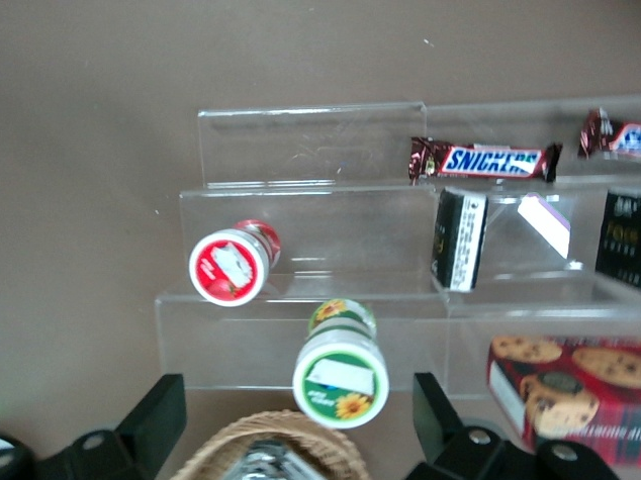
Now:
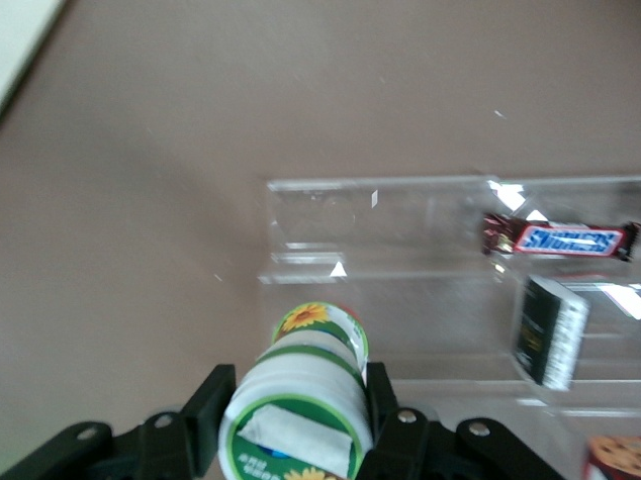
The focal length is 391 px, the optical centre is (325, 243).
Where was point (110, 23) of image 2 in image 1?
out of view
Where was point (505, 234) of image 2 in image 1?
[430, 157]
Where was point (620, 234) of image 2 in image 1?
[541, 154]
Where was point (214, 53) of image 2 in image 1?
out of view
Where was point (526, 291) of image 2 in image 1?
[439, 202]
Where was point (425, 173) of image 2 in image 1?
[355, 100]
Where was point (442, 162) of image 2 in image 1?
[371, 89]
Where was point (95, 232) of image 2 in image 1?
[32, 165]
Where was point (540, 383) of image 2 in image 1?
[448, 287]
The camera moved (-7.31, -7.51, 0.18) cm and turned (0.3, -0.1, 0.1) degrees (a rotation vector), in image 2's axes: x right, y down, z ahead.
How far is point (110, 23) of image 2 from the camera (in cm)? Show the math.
Same point in image 1: out of view, so can't triangulate
Estimated depth ≈ 39.9 cm
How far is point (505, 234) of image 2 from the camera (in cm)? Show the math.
Same point in image 1: (430, 157)
Lens distortion: small
Corrected for the turn = (430, 157) rotated by (-0.3, 0.1, -0.1) degrees = (430, 159)
Disparity in x = 430 − 505 = -75 px
Pixels from centre = 430 − 325 = 105 px
Depth = (focal length × move right − pixels from centre × move ahead) ÷ disparity = (391 × (-7.31) − 105 × 0.18) ÷ (-75) = (-2858.21 − 18.9) ÷ (-75) = -2877.11 ÷ (-75) = 38.4 cm
